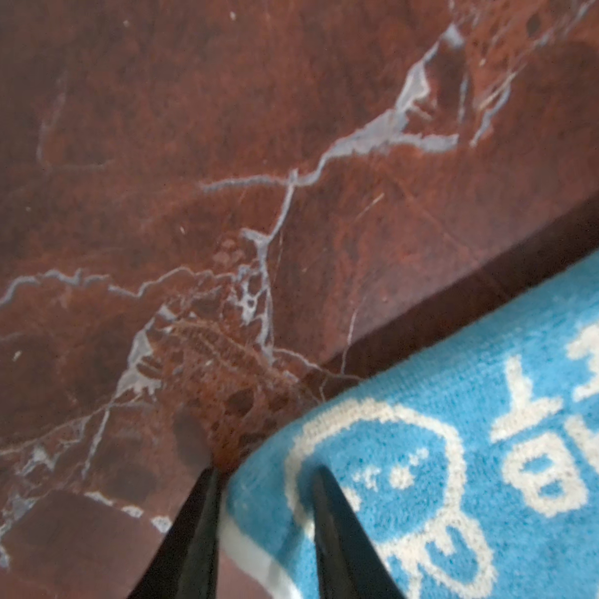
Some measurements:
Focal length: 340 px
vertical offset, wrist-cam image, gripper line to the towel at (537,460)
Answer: Up: 15 millimeters
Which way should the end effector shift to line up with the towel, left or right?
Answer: Right
